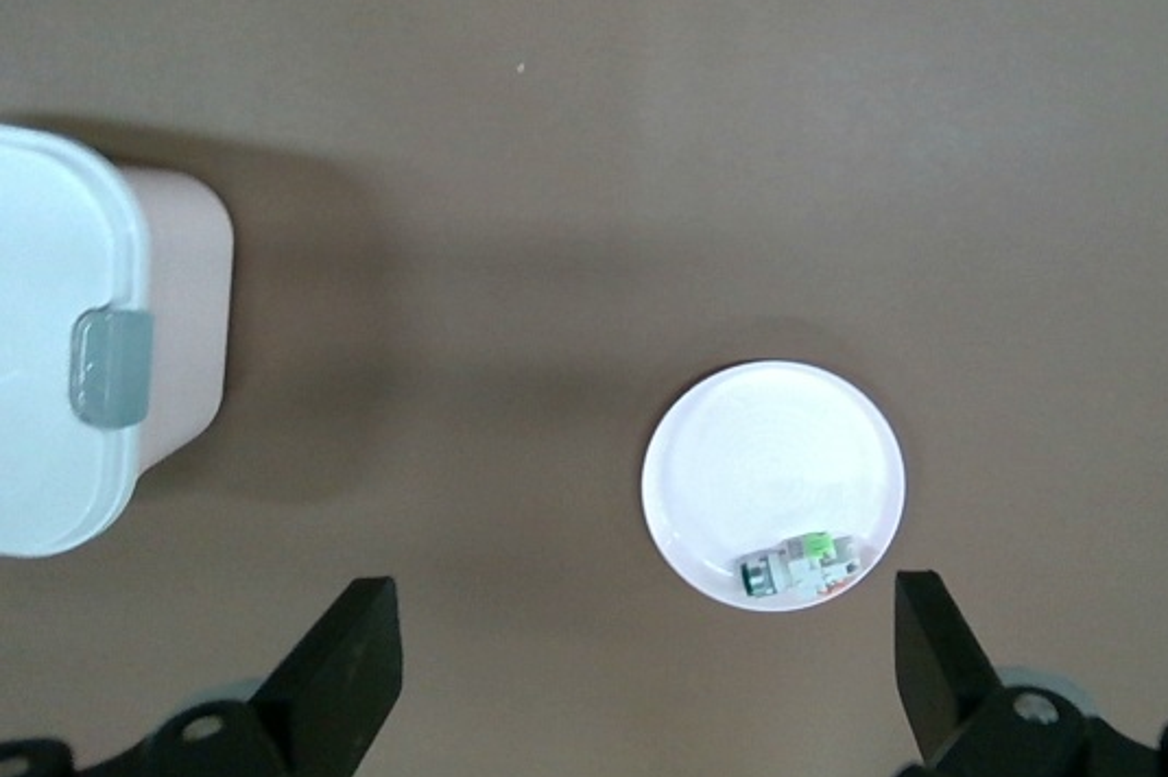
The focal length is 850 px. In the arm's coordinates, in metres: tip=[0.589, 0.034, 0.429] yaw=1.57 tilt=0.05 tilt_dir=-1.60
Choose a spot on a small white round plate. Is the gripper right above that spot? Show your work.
Small white round plate: pixel (773, 452)
Going straight down, the gripper lands at: (714, 297)
Offset right in the picture ≈ 0.042 m
Offset up in the picture ≈ -0.112 m
Picture right, in the arm's axes = (cos(yaw), sin(yaw)) = (cos(1.57), sin(1.57)) = (0.001, 1.000)
Picture up, in the arm's axes = (-sin(yaw), cos(yaw)) = (-1.000, 0.001)
Move = offset right × picture right + offset up × picture up = 0.042 × (0.001, 1.000) + (-0.112) × (-1.000, 0.001) = (0.112, 0.042) m
Goal = tip + move = (0.589, 0.034) + (0.112, 0.042) = (0.701, 0.076) m
Length of the move = √(0.112² + 0.042²) = 0.120 m
Lined up (within 0.02 m)? 0.120 ≥ 0.02, so no
